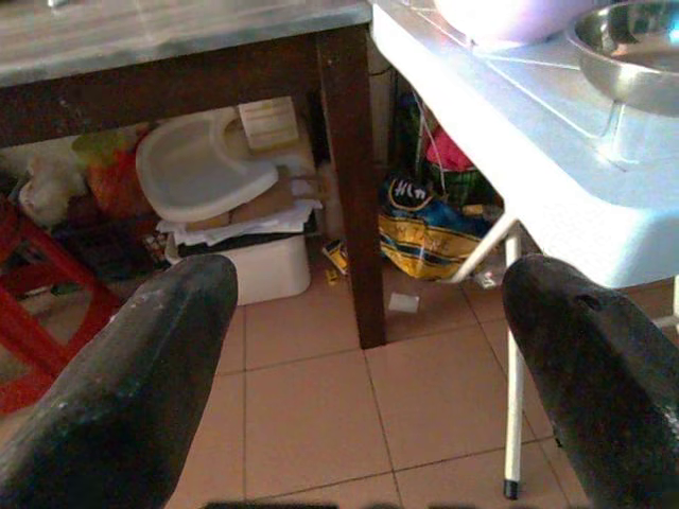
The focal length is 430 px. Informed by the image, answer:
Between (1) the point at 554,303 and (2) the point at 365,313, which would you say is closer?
(1) the point at 554,303

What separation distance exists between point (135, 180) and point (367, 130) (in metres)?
0.714

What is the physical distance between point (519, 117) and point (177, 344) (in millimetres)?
241

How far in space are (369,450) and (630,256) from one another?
0.734 metres

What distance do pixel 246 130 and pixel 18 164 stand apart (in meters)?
0.539

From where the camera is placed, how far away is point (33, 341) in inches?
32.08

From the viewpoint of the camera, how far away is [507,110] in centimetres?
25.9

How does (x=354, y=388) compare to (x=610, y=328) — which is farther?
(x=354, y=388)

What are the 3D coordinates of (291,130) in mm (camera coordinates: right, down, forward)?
(-124, -295, 1054)

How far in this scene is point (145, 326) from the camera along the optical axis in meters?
0.066

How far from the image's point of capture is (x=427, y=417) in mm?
842

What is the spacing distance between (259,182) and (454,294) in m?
0.524

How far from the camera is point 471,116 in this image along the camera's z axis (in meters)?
0.291

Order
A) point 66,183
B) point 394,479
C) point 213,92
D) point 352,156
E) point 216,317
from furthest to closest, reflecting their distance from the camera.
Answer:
point 66,183 → point 394,479 → point 352,156 → point 213,92 → point 216,317

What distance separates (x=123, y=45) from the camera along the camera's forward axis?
1.553 feet

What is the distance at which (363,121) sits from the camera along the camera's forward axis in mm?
585

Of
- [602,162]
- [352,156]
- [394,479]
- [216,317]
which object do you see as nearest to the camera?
[216,317]

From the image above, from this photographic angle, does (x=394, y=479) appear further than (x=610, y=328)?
Yes

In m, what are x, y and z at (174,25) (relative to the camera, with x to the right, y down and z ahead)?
(-0.198, -0.267, 0.510)

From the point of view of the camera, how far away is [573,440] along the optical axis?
0.075m

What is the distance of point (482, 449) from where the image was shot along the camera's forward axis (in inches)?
31.20

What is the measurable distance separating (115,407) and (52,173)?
47.57 inches

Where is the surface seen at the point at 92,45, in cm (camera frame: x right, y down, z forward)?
(-28.1, -23.4, 48.9)
